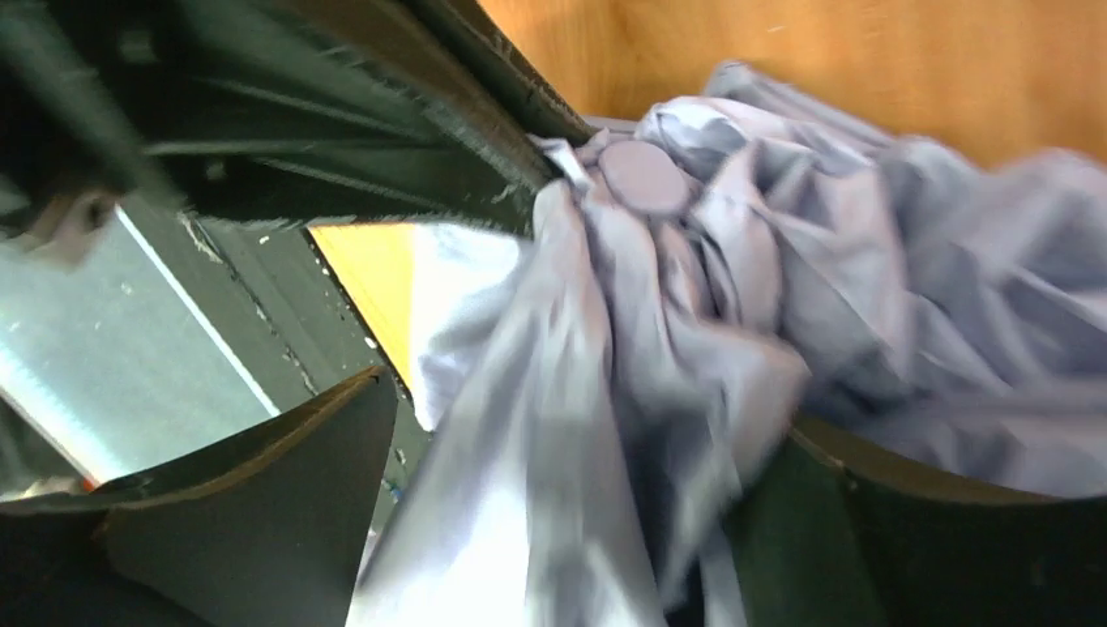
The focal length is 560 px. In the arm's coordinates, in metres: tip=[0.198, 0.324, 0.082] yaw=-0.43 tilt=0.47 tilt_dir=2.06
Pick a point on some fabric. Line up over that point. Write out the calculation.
Fabric: at (782, 264)
Going straight down, the gripper lands at: (525, 378)
Error right in the image ≈ 0.056 m
Error up in the image ≈ 0.043 m
Image right, in the arm's axes = (cos(yaw), sin(yaw)) = (cos(-0.43), sin(-0.43)) = (0.909, -0.417)
Image up, in the arm's axes = (-sin(yaw), cos(yaw)) = (0.417, 0.909)
Move = error right × image right + error up × image up = 0.056 × (0.909, -0.417) + 0.043 × (0.417, 0.909) = (0.069, 0.016) m
Target = tip + move = (0.198, 0.324) + (0.069, 0.016) = (0.267, 0.340) m
Distance to move = √(0.069² + 0.016²) = 0.071 m
Already lined up (within 0.02 m)? 0.071 ≥ 0.02, so no
